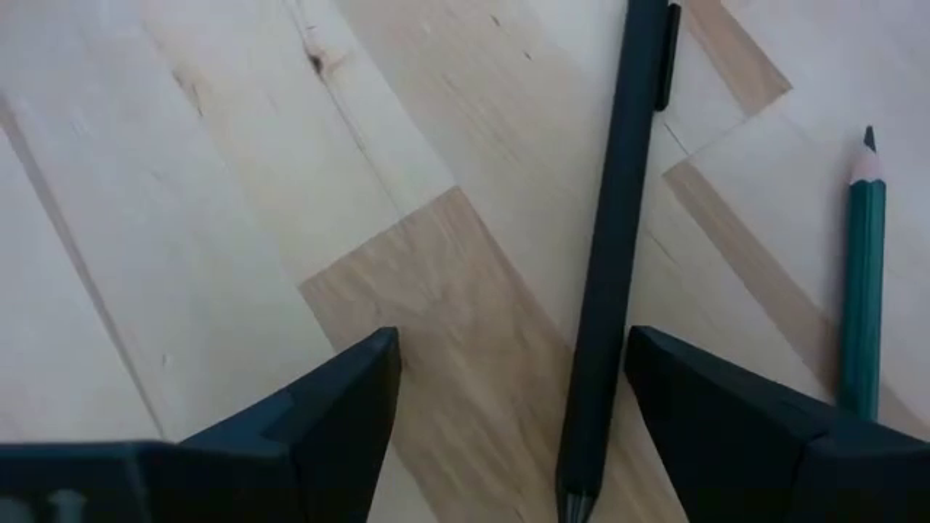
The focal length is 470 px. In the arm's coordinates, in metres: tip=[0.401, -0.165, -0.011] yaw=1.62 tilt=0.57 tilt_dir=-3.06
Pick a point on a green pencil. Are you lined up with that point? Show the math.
Green pencil: at (865, 276)
Where the gripper would land: (513, 348)
Gap right in the image: about 0.075 m
Gap up in the image: about 0.014 m
Image right, in the arm's axes = (cos(yaw), sin(yaw)) = (cos(1.62), sin(1.62)) = (-0.049, 0.999)
Image up, in the arm's axes = (-sin(yaw), cos(yaw)) = (-0.999, -0.049)
Move = gap right * image right + gap up * image up = 0.075 * (-0.049, 0.999) + 0.014 * (-0.999, -0.049) = (-0.018, 0.074) m
Target = tip + move = (0.401, -0.165) + (-0.018, 0.074) = (0.383, -0.091) m
Distance to move = sqrt((-0.018)^2 + 0.074^2) = 0.076 m
Lined up (within 0.02 m)? 0.076 >= 0.02, so no
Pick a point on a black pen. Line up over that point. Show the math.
Black pen: at (611, 262)
Where the gripper would land: (513, 348)
Gap right in the image: about 0.020 m
Gap up in the image: about 0.017 m
Image right, in the arm's axes = (cos(yaw), sin(yaw)) = (cos(1.62), sin(1.62)) = (-0.049, 0.999)
Image up, in the arm's axes = (-sin(yaw), cos(yaw)) = (-0.999, -0.049)
Move = gap right * image right + gap up * image up = 0.020 * (-0.049, 0.999) + 0.017 * (-0.999, -0.049) = (-0.018, 0.019) m
Target = tip + move = (0.401, -0.165) + (-0.018, 0.019) = (0.383, -0.146) m
Distance to move = sqrt((-0.018)^2 + 0.019^2) = 0.026 m
Already lined up (within 0.02 m)? 0.026 >= 0.02, so no
